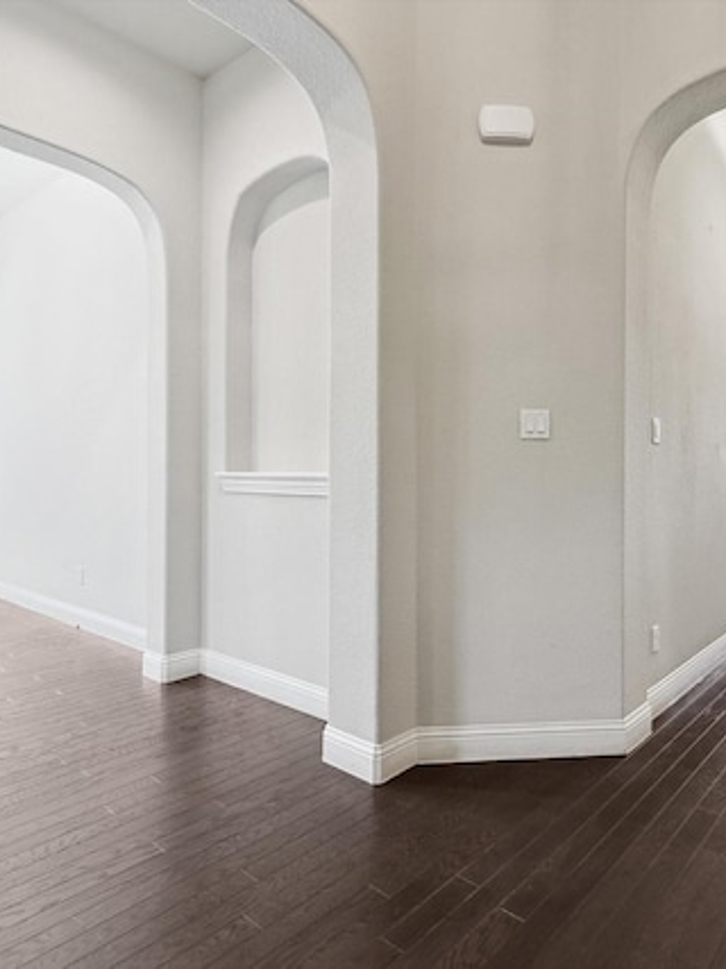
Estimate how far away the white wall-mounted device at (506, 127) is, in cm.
250.4
